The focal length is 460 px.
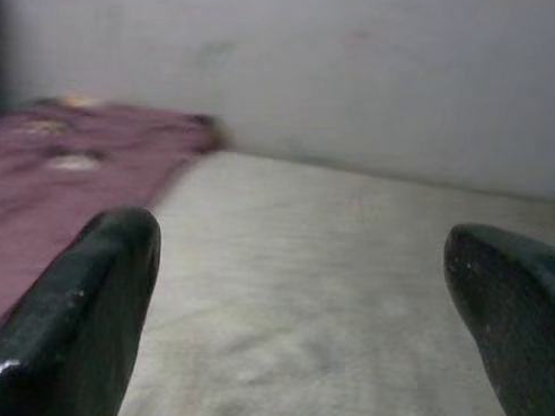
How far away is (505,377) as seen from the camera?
0.263 ft

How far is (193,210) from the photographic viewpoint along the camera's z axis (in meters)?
1.02

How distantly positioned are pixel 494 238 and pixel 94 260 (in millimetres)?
71

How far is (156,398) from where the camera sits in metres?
0.58

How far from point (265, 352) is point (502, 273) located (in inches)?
24.43

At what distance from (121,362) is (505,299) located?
6.8 cm

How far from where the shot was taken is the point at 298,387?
0.62 meters

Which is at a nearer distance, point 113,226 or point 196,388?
point 113,226

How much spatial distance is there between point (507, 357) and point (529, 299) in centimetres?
1.3

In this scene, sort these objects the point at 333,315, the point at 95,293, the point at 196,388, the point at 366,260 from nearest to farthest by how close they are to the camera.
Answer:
the point at 95,293, the point at 196,388, the point at 333,315, the point at 366,260

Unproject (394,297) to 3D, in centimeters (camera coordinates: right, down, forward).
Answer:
(20.8, 15.8, 82.6)

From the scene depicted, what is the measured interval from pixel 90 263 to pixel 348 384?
61.7 cm

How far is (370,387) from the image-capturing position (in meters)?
0.63

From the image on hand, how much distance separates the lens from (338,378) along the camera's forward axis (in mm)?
639

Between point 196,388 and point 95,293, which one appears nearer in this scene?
point 95,293

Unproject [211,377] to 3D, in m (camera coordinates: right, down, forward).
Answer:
(-0.088, 0.225, 0.615)

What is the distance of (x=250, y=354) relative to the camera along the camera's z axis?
0.66 metres

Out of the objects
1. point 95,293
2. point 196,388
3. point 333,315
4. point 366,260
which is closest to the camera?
point 95,293

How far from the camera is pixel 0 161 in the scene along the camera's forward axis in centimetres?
107.6

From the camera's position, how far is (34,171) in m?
1.05

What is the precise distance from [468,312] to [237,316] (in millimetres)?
662

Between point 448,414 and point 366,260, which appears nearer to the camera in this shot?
point 448,414

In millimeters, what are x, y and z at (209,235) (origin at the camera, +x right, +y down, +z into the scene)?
(-139, 54, 935)
